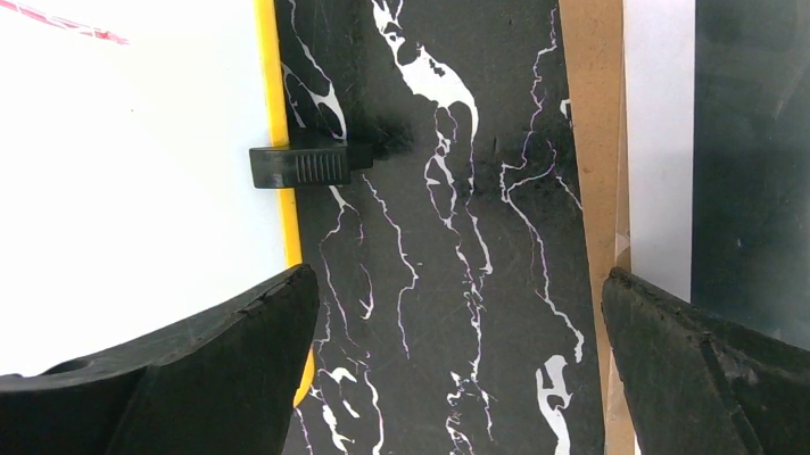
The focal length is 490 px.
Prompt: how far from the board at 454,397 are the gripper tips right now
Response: 8.2 cm

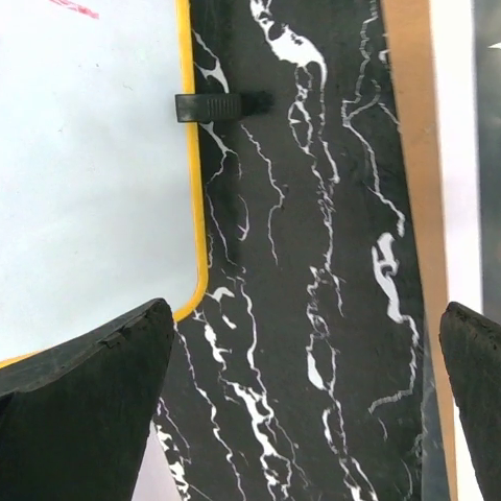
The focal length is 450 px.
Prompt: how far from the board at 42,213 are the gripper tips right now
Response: 13.3 cm

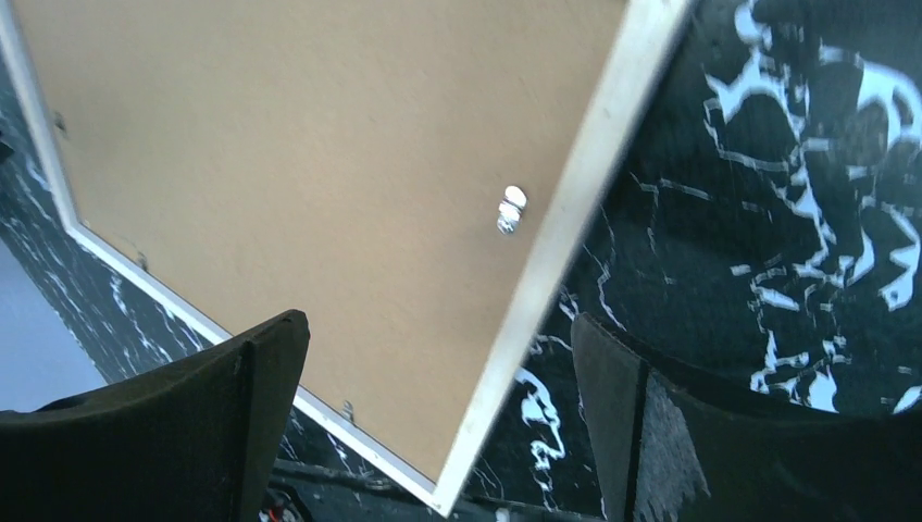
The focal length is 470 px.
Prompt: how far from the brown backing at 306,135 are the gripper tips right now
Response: 15.1 cm

